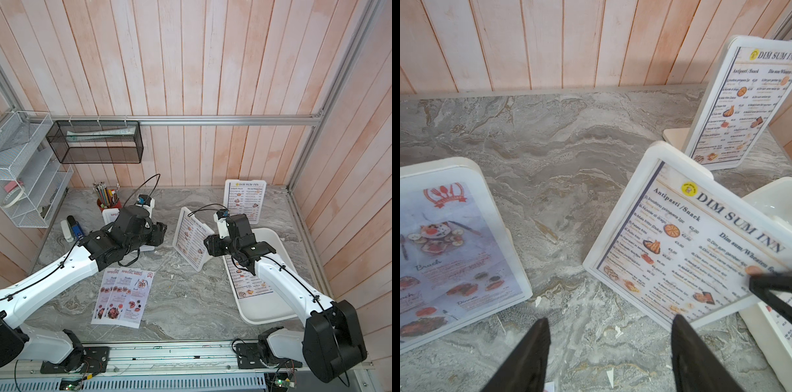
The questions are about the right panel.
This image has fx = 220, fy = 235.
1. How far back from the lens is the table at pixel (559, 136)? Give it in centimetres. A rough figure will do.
43 cm
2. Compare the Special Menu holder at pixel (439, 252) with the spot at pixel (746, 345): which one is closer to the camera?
The Special Menu holder at pixel (439, 252)
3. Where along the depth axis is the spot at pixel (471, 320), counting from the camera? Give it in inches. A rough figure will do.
11 in
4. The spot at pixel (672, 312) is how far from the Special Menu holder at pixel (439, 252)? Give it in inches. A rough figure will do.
10 in
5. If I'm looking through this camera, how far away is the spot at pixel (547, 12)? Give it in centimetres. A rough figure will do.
38 cm
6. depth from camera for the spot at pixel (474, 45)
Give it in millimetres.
393 mm
